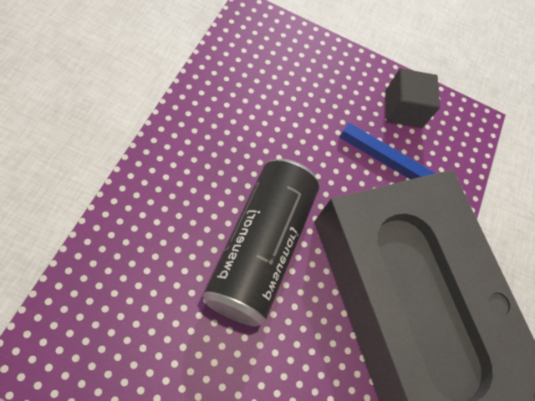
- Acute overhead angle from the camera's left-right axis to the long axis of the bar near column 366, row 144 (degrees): 30
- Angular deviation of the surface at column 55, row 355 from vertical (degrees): 90
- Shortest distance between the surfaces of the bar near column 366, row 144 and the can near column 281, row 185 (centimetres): 7.5
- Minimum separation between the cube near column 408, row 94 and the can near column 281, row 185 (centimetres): 12.3
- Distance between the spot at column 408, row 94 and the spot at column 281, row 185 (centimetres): 17.1
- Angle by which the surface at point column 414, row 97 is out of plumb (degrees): 89
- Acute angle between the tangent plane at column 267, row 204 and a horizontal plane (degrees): 22
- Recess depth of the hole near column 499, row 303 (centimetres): 0.3
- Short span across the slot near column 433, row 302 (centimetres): 5.3
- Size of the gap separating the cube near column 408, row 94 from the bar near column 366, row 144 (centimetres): 3.3
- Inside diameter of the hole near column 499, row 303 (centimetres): 1.9
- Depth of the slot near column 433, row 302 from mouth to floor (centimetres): 1.5
